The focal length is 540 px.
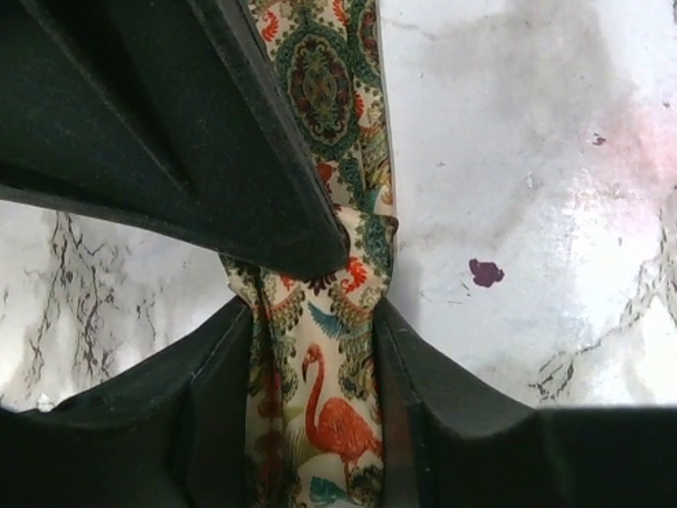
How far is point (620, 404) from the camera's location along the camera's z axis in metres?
0.141

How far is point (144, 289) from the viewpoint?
167mm

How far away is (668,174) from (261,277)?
0.115 metres

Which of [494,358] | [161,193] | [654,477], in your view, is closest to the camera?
[654,477]

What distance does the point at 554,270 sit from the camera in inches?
5.84

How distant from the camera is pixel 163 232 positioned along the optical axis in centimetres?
10.9

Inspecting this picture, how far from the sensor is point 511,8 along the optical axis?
162 millimetres

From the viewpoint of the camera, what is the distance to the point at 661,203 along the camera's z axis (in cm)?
14.6

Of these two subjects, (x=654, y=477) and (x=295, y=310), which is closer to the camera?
(x=654, y=477)

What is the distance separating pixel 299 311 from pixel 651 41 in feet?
0.422

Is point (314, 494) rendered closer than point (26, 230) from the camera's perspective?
Yes

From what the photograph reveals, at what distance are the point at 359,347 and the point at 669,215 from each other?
0.309ft

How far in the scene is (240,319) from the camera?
121mm

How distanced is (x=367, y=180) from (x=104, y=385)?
9.3 centimetres

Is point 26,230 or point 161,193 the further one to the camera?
point 26,230

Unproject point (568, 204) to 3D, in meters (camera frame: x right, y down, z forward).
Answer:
(0.065, -0.014, 0.150)

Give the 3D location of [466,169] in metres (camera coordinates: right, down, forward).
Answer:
(0.037, -0.025, 0.157)

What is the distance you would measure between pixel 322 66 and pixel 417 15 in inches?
1.43

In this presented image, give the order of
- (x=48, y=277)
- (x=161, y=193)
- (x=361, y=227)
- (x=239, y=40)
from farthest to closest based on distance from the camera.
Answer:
(x=48, y=277)
(x=361, y=227)
(x=161, y=193)
(x=239, y=40)

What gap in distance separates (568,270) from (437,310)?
1.47 inches

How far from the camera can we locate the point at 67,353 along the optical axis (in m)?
0.168

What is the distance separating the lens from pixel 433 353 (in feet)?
0.327

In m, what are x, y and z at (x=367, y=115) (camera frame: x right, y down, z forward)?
(0.009, -0.041, 0.157)
